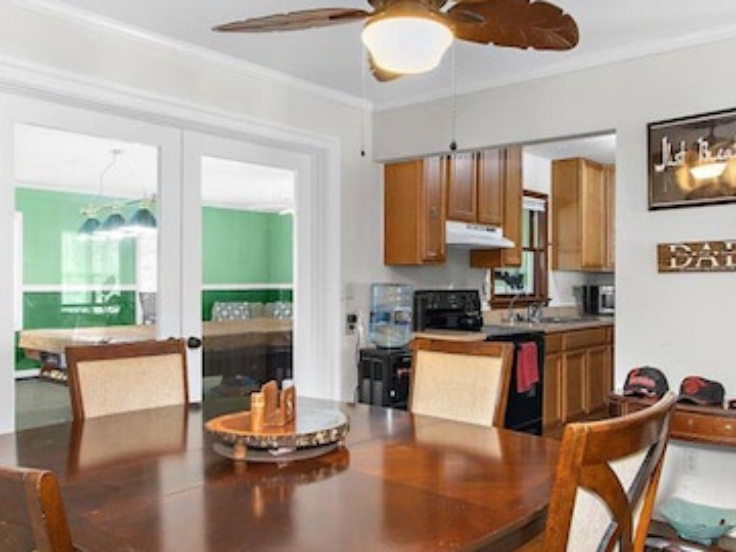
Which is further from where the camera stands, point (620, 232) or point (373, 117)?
point (373, 117)

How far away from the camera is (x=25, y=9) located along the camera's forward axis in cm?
289

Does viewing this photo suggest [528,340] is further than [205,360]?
Yes

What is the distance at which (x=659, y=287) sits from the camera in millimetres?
3136

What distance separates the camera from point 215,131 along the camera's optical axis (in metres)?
3.68

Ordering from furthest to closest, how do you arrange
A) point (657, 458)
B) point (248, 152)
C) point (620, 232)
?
point (248, 152), point (620, 232), point (657, 458)

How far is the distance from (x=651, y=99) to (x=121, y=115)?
249 centimetres

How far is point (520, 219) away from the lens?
543 cm

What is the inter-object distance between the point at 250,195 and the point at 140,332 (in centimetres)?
100

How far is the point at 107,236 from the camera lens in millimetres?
3292

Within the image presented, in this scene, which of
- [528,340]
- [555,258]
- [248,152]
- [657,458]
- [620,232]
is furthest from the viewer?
[555,258]

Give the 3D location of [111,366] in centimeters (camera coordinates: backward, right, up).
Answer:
(-258, -94, -34)

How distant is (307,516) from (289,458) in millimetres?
434

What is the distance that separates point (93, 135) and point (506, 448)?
7.84 feet

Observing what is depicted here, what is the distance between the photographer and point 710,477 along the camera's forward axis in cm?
304

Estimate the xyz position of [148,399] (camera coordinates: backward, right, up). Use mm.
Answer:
(-2656, -833, -474)

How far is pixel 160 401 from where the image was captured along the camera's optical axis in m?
2.69

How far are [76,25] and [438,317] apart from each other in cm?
292

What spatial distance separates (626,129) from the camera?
10.7ft

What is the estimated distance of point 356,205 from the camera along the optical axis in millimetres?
4350

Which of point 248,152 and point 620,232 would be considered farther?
point 248,152

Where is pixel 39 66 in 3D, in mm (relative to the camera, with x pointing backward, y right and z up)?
(-2920, -1345, 860)

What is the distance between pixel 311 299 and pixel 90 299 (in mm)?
1339
